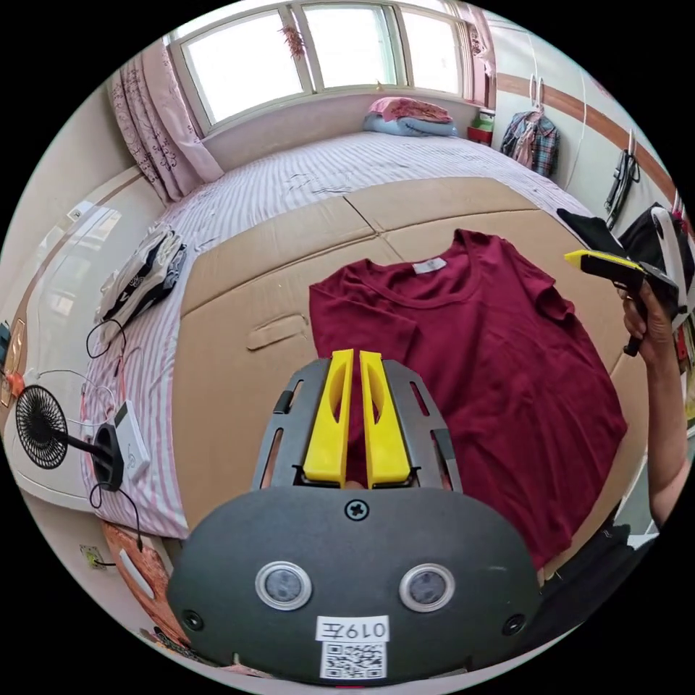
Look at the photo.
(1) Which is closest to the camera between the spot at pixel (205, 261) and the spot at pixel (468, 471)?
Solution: the spot at pixel (468, 471)
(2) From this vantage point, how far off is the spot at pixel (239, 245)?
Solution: 45.6 centimeters
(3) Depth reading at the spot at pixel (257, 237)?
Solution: 45.5 centimeters
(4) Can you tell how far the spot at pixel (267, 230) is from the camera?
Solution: 46.2 centimeters
